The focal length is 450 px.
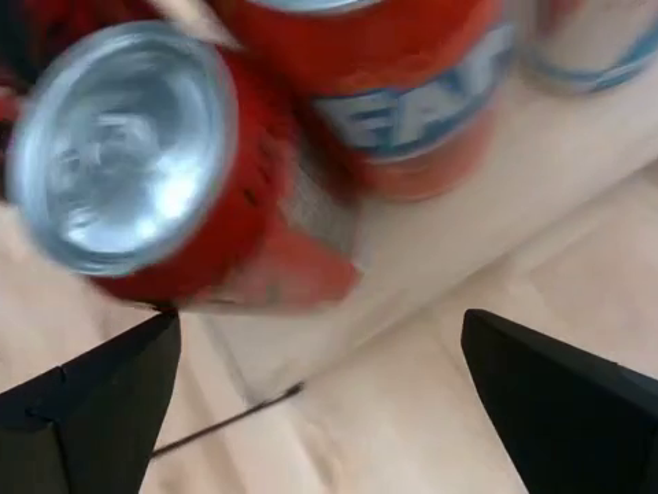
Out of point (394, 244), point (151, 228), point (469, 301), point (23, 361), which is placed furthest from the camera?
point (23, 361)

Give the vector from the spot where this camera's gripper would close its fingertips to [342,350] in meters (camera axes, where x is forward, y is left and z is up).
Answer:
(0.084, -0.006, -0.025)

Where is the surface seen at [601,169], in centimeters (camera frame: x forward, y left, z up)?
(17.9, -10.2, 2.9)

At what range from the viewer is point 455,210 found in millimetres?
190

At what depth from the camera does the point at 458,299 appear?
222 millimetres

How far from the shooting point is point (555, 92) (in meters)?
0.183

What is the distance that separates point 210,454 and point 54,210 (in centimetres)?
19.9

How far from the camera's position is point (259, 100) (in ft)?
0.319

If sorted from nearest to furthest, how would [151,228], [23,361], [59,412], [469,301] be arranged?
[59,412] → [151,228] → [469,301] → [23,361]

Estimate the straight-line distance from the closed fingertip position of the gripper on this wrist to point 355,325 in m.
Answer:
0.086

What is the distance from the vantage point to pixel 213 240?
8.7cm

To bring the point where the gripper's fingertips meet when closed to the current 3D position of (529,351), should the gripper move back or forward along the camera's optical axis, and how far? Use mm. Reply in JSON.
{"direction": "back", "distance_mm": 24}

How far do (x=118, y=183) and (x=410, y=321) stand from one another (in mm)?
170

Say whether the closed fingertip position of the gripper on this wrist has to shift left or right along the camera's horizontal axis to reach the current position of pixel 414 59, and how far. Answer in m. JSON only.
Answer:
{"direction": "right", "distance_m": 0.019}

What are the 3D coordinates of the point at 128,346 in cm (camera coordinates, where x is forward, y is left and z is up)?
(8.0, 3.8, -1.9)

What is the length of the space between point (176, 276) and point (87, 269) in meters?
0.017

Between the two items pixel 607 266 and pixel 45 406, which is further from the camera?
pixel 607 266

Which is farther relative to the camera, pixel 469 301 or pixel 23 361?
pixel 23 361

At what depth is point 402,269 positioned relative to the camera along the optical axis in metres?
0.192

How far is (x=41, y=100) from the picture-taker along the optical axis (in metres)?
0.091

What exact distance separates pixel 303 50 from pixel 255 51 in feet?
0.044

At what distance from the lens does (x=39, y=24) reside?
133 millimetres

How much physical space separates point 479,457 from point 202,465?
146mm

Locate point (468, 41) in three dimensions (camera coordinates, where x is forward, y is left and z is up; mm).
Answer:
(98, -29, 44)

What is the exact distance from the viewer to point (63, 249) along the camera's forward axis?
0.275ft

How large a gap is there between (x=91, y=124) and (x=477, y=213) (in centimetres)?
14.8

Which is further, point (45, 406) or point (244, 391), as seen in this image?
point (244, 391)
